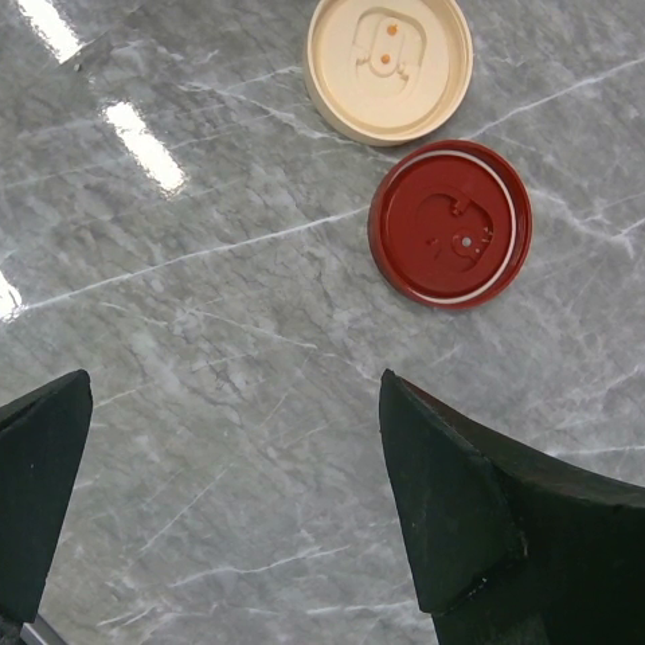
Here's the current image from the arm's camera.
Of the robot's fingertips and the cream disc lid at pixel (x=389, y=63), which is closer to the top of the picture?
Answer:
The cream disc lid at pixel (x=389, y=63)
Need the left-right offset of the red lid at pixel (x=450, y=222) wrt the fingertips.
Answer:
14.9 cm right
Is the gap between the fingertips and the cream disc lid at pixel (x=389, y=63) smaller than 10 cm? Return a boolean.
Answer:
False
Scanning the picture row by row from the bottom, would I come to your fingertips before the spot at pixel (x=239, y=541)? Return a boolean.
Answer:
False
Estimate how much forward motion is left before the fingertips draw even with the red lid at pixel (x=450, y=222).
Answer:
21.8 cm
